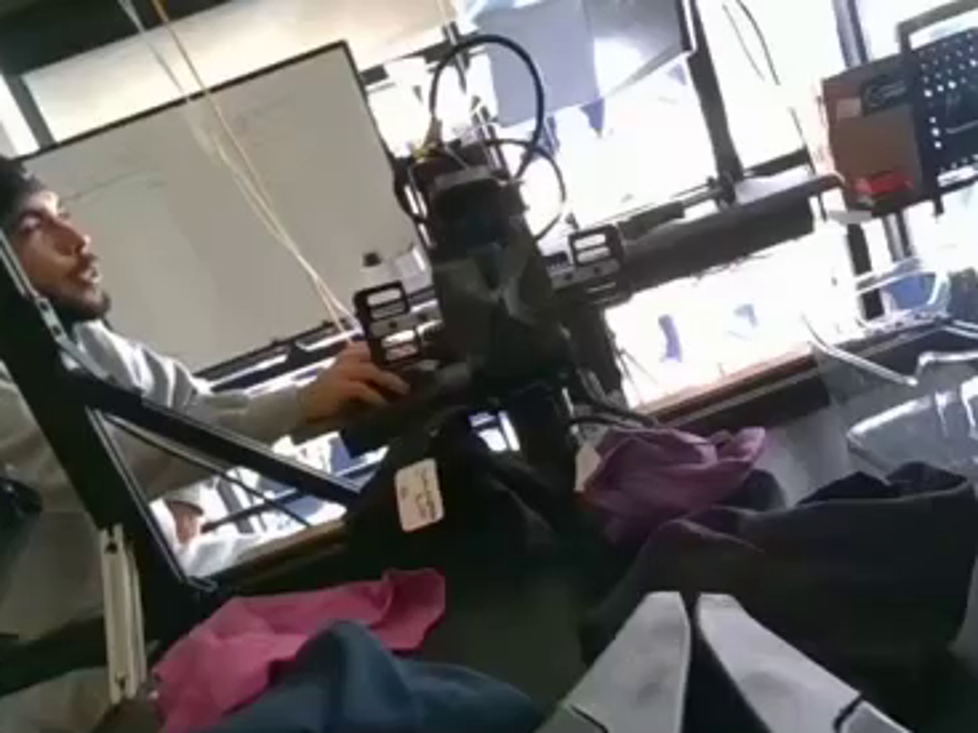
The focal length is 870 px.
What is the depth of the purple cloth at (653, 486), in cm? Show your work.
True size ≈ 10.6 cm
Edges: (584, 486), (739, 486)
Size in pixels = 739 − 584 = 155 px
Distance from the camera = focal length × true size ÷ size in pixels = 870 × 10.6 ÷ 155 = 59.5 cm
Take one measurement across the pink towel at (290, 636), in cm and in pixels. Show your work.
True size ≈ 19.9 cm
Edges: (157, 687), (441, 579)
Size in pixels = √((441 − 157)² + (687 − 579)²) = 304 px
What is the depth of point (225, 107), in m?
1.969
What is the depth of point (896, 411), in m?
0.511
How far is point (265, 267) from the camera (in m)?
2.068
